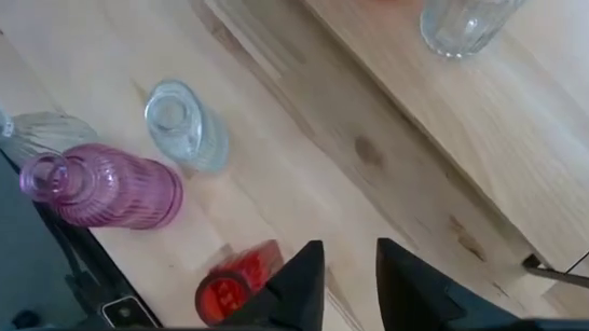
- Tell me if the ribbed pink vase would slide into a 0.02 metres opening without touching the sides.
= No.
- The ribbed pink vase, length end to end in m? Just the number.
= 0.125
